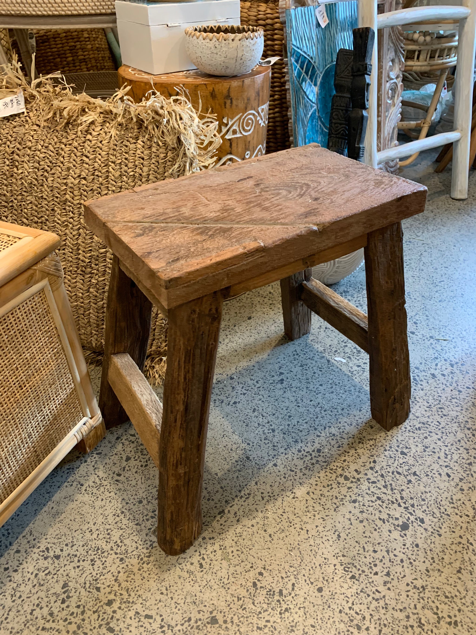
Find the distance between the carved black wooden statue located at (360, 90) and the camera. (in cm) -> It's 169.9 centimetres away.
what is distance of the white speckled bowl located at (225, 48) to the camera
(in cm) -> 158.5 centimetres or so.
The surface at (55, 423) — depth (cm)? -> Somewhere near 135.1 centimetres.
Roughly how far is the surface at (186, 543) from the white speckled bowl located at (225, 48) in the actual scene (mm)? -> ~1064 millimetres
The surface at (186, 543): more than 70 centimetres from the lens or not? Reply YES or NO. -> YES.
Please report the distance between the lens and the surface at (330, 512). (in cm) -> The camera is 133.9 centimetres from the surface at (330, 512).
